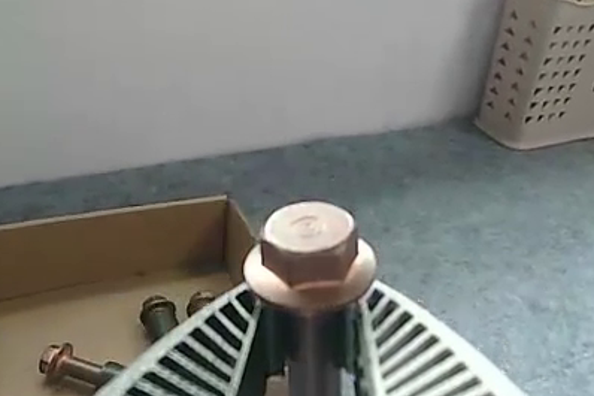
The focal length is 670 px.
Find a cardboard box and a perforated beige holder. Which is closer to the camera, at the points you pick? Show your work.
Cardboard box: at (57, 280), depth: about 40.3 cm
Perforated beige holder: at (561, 48), depth: about 64.4 cm
Depths: 40.3 < 64.4
Answer: cardboard box
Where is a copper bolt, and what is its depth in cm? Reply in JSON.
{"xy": [60, 365], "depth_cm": 34.2}
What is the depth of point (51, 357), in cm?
33.9
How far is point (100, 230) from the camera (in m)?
0.401
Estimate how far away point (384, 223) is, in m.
0.531
